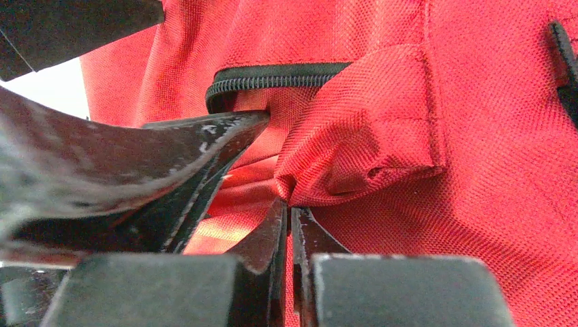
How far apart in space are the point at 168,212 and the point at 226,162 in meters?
0.034

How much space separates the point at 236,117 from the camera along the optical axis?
0.111m

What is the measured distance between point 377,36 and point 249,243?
76mm

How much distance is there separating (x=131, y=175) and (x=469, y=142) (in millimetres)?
91

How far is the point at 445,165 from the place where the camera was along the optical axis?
9.1cm

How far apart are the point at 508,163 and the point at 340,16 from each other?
0.231 ft

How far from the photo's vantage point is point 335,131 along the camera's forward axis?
0.320ft

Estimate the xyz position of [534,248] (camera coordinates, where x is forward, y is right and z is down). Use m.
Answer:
(0.082, 0.068, 0.023)

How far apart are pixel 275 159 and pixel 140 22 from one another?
96 millimetres

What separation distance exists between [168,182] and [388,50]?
0.240 ft

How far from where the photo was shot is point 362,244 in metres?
0.120

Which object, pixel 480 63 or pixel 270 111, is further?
pixel 270 111

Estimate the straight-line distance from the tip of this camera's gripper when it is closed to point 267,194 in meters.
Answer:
0.013

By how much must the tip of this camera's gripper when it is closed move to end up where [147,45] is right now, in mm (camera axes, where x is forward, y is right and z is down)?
(24, -85, -90)

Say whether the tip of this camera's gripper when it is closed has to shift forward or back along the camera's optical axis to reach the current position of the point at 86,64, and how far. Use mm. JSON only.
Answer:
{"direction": "forward", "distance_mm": 46}

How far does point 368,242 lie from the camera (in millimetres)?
119

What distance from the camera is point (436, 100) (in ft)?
0.287

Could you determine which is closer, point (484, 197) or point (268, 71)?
point (484, 197)

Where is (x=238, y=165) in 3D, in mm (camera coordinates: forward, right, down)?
(156, -28, -1)

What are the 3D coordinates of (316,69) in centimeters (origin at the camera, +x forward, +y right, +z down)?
(10.4, 0.9, -3.4)

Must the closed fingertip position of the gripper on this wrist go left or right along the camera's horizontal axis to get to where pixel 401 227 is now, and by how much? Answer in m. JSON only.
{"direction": "right", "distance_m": 0.042}

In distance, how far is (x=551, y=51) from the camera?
3.28 inches

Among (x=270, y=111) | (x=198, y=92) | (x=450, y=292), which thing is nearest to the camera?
(x=450, y=292)

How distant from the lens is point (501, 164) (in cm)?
8.5

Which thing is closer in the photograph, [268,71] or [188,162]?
[188,162]

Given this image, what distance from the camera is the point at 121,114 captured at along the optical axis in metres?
0.193

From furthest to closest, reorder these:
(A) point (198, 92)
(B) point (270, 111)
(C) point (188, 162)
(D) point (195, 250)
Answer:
(D) point (195, 250)
(A) point (198, 92)
(B) point (270, 111)
(C) point (188, 162)
